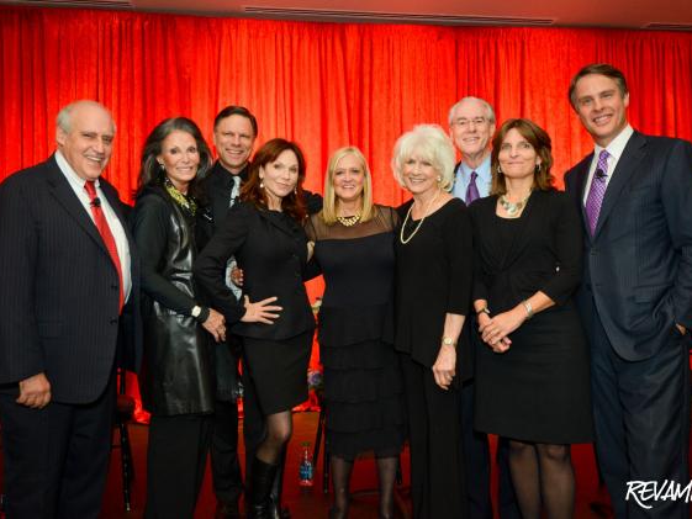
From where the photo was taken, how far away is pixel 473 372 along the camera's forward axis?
269cm

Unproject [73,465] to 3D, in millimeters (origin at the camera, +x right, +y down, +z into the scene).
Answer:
(-1081, 816, 2449)

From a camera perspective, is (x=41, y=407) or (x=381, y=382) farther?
(x=381, y=382)

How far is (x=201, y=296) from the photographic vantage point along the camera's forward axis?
2759 mm

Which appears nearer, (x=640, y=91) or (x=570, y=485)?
(x=570, y=485)

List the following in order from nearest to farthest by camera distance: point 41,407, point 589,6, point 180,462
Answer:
point 41,407, point 180,462, point 589,6

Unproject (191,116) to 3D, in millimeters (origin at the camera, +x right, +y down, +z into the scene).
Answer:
(-1543, -1432, 6176)

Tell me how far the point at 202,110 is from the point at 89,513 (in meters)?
4.50

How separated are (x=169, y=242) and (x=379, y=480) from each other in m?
1.41

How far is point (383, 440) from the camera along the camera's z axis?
274 centimetres

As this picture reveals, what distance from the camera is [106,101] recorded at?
6.03m

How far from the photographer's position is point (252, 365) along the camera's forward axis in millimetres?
2836

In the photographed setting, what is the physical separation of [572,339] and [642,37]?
5619 mm

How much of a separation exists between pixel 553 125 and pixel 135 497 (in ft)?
18.0

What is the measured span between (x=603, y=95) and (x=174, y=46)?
465 cm

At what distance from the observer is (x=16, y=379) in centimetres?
216

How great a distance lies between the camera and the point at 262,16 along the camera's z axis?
6.20m

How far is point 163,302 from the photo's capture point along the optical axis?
2594 mm

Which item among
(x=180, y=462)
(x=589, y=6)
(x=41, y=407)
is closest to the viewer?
(x=41, y=407)

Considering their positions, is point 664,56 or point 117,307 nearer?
point 117,307

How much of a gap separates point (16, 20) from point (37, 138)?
1.12 meters

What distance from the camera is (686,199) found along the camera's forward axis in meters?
2.48

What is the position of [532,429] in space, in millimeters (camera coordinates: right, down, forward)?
(748, 684, 2473)
